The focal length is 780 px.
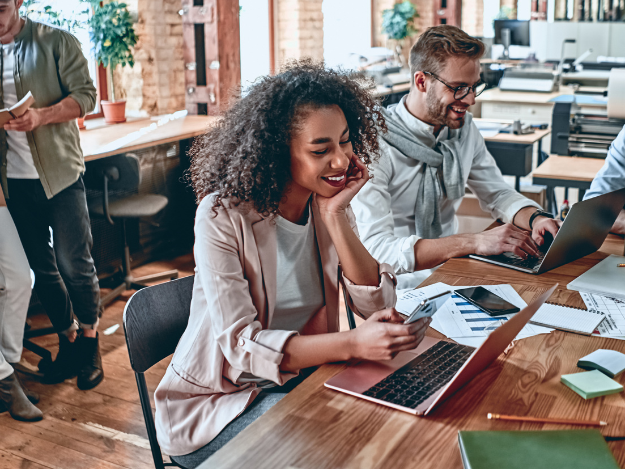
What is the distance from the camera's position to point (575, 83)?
7.39 metres

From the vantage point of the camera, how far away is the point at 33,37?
3202 millimetres

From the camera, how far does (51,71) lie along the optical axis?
322cm

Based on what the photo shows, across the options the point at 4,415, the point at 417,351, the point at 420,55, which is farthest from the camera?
the point at 4,415

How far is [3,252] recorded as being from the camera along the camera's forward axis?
10.0 feet

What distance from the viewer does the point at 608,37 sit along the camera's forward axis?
880 cm

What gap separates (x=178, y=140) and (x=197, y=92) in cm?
72

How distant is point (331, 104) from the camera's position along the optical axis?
1.76m

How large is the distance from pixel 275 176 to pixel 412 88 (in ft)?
3.36

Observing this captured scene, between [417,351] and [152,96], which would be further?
[152,96]

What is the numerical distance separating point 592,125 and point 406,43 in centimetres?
498

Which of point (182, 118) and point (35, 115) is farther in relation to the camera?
point (182, 118)

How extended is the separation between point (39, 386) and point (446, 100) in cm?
209

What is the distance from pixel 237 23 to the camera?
5307mm

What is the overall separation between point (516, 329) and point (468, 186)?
1547 mm

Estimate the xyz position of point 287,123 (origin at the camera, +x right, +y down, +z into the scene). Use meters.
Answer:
(-0.06, -0.25, 1.75)

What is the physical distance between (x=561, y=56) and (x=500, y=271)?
7524 millimetres

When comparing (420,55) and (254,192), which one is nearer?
(254,192)

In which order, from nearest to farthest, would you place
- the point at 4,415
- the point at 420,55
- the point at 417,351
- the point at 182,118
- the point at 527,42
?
the point at 417,351 < the point at 420,55 < the point at 4,415 < the point at 182,118 < the point at 527,42

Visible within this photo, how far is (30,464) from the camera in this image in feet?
8.95

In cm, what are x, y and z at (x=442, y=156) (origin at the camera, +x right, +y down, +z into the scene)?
(44, -26, 262)

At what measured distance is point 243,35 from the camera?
22.2 feet

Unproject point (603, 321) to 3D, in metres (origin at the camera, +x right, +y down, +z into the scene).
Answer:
(0.67, 0.20, 1.78)
